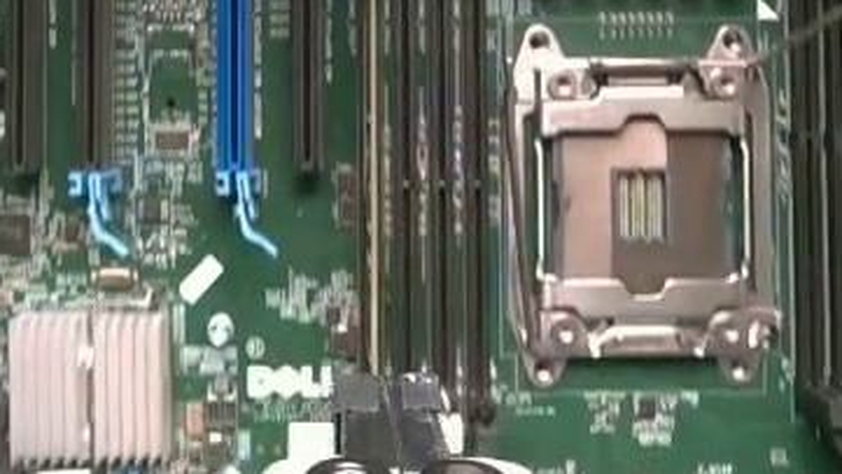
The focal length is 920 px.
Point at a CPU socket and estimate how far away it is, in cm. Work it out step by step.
Position in the image: (637, 157)
Opposite edges: (640, 60), (644, 357)
Size in the image = √((644 − 640)² + (357 − 60)²) = 297 px
True size ≈ 8.3 cm
Depth = focal length × true size / size in the image = 920 × 8.3 / 297 = 25.7 cm
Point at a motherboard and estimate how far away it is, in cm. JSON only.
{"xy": [393, 75], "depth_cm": 26.4}
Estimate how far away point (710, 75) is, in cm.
26.0
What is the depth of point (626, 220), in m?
0.261
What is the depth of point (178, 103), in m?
0.268
